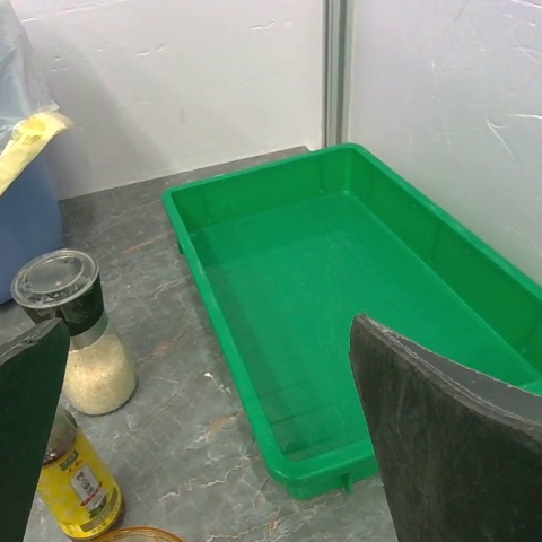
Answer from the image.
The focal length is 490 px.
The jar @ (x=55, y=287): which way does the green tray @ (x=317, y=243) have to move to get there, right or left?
left

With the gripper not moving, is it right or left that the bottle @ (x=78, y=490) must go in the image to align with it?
right

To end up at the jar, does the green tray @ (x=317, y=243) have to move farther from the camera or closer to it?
closer

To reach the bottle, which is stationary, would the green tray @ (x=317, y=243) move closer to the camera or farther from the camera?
closer

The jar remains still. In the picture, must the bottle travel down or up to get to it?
up

